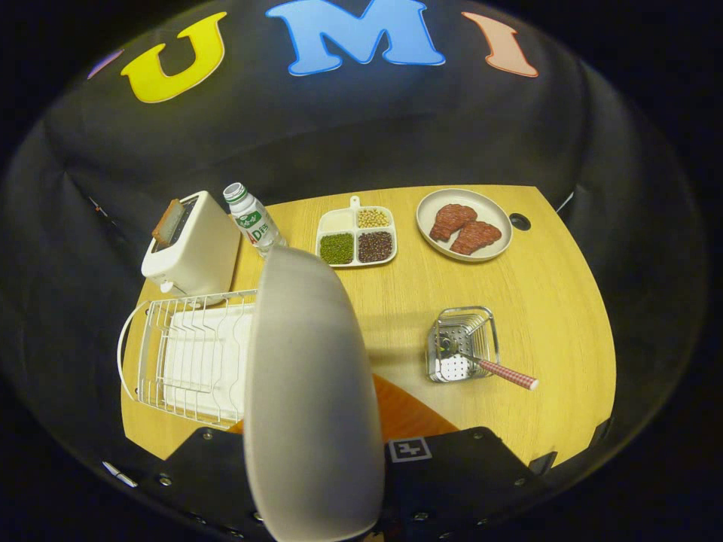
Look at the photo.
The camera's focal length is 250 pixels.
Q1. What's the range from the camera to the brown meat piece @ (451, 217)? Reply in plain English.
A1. The camera sees the brown meat piece @ (451, 217) at a depth of 45.0 cm.

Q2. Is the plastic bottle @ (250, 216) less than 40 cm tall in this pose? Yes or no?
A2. yes

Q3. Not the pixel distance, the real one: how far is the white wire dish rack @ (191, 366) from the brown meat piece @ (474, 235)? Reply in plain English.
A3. Going straight from the white wire dish rack @ (191, 366) to the brown meat piece @ (474, 235) covers 61.7 cm.

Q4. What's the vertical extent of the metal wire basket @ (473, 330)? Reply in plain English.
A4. The metal wire basket @ (473, 330) stands 7.3 cm high.

